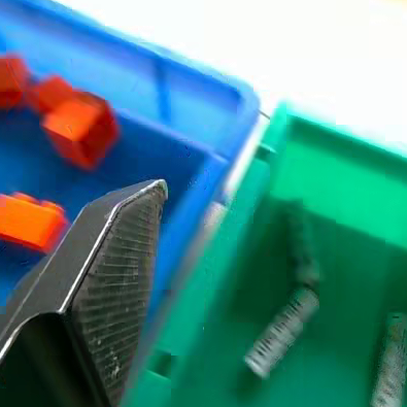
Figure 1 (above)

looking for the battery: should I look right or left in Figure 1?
right
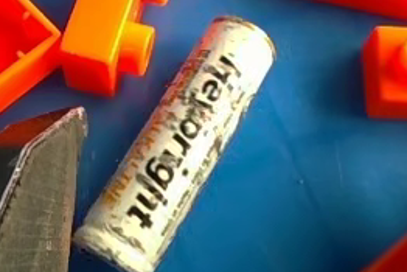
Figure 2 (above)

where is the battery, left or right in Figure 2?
left
